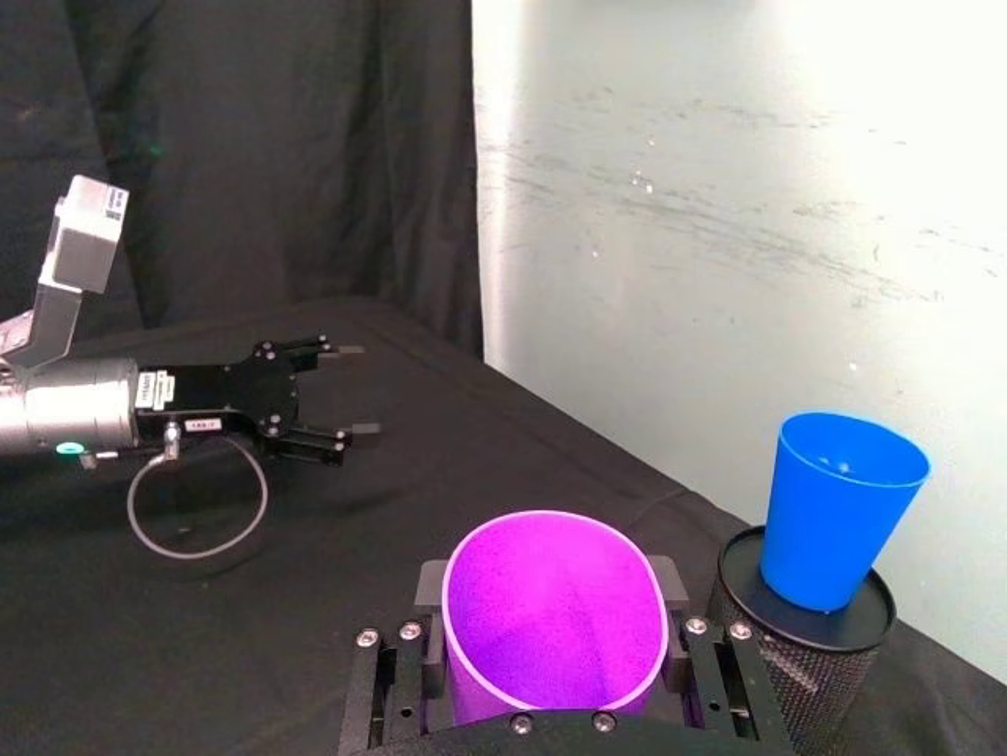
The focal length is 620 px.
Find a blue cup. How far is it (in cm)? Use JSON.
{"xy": [826, 448], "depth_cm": 31.4}
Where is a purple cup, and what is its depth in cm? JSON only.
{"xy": [554, 605], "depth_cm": 16.8}
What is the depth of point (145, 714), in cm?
33.2
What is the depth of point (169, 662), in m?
0.36
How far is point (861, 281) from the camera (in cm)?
66.4
